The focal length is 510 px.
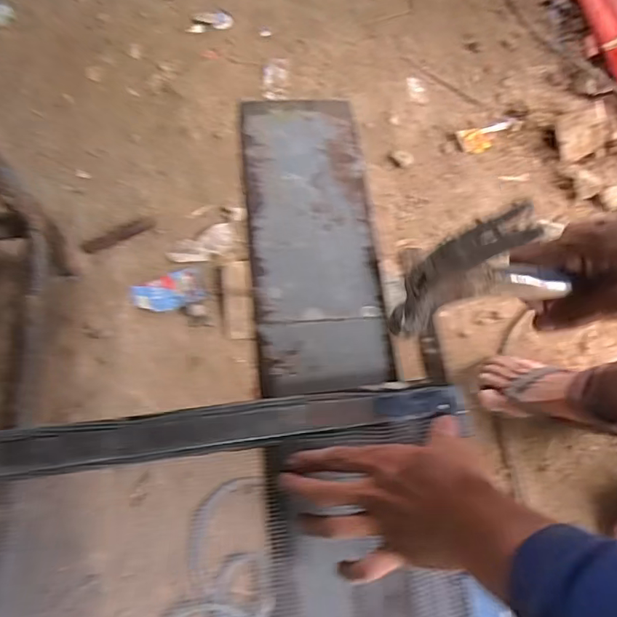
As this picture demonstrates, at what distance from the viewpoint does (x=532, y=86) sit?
3.821 feet

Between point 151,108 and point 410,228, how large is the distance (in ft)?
2.103

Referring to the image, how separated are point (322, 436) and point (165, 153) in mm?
832

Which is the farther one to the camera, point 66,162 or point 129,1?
point 129,1

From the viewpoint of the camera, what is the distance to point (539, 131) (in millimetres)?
1096

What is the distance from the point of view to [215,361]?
927mm

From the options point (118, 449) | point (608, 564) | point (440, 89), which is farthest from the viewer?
point (440, 89)

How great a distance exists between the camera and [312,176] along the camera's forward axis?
0.606m

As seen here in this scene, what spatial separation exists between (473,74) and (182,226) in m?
0.763

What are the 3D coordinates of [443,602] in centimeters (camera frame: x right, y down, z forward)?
(11.3, 24.5, 42.4)

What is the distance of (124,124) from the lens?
1138mm

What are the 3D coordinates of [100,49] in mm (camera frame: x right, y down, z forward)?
(-502, -627, 1225)

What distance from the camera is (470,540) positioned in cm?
33.1

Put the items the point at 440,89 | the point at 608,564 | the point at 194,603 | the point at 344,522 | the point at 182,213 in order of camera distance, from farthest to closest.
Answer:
the point at 440,89
the point at 182,213
the point at 194,603
the point at 344,522
the point at 608,564

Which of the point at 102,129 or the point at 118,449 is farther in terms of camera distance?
the point at 102,129

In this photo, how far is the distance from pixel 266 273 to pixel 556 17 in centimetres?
118.6

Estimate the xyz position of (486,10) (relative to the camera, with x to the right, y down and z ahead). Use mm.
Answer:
(442, -741, 1261)

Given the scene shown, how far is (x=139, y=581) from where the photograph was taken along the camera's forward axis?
0.798 metres

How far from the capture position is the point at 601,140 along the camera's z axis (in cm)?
105.6

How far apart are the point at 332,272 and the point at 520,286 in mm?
233

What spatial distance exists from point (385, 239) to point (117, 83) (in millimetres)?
732

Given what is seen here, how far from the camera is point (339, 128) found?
2.071ft

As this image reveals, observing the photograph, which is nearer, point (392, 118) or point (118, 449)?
point (118, 449)
